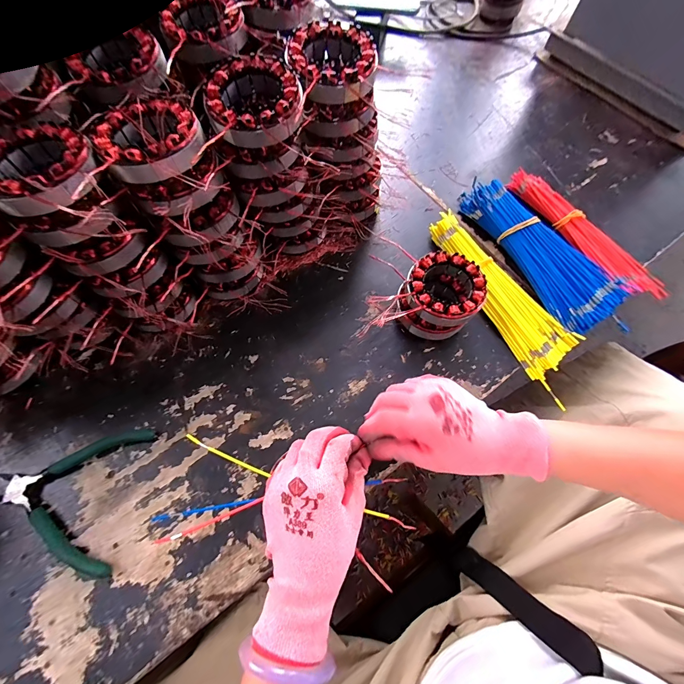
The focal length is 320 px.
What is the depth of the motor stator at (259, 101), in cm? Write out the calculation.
Edges: (203, 101), (303, 101)
Actual span ≈ 9.3 cm
Span in pixels = 303 - 203 = 100 px
Distance = focal length × actual span / span in pixels = 320 × 9.3 / 100 = 29.8 cm
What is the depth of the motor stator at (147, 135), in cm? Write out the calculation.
Edges: (90, 138), (206, 138)
Actual span ≈ 10.0 cm
Span in pixels = 206 - 90 = 116 px
Distance = focal length × actual span / span in pixels = 320 × 10.0 / 116 = 27.6 cm
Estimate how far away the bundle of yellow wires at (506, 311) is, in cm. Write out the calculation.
Edges: (440, 213), (565, 410)
Actual span ≈ 30.3 cm
Span in pixels = √((565 - 440)² + (410 - 213)²) = 233 px
Distance = focal length × actual span / span in pixels = 320 × 30.3 / 233 = 41.6 cm
